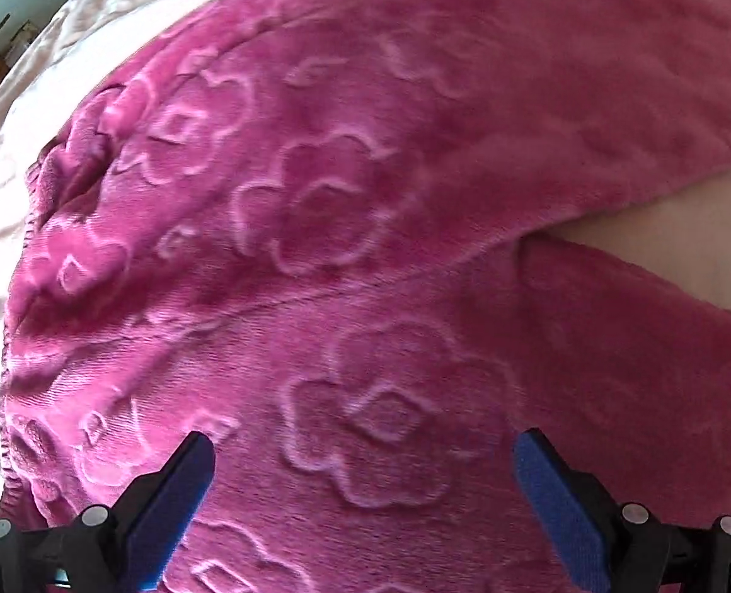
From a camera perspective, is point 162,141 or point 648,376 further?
point 162,141

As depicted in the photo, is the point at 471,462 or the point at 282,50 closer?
the point at 471,462

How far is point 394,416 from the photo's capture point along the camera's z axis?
165 mm

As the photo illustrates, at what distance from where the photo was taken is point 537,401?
15.5 centimetres

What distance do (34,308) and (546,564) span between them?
350mm

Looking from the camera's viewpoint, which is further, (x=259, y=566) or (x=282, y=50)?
(x=282, y=50)

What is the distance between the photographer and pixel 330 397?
171 mm

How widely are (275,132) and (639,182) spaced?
0.684 feet

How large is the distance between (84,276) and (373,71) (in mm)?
221

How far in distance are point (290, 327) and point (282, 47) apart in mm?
186

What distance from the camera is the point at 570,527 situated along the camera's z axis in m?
0.071

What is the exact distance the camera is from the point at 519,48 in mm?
196

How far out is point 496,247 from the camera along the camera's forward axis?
0.176 metres

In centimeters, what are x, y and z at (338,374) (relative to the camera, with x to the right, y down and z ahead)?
(-1.2, 3.5, 17.3)

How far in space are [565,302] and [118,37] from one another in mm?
412

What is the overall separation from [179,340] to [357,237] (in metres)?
0.104

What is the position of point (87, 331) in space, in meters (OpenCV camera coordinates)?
(-0.167, 0.018, 0.192)

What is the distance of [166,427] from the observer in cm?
17.6

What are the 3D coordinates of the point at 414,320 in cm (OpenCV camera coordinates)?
(2.2, 1.0, 17.3)

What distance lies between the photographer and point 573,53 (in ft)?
0.639

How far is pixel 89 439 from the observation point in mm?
184
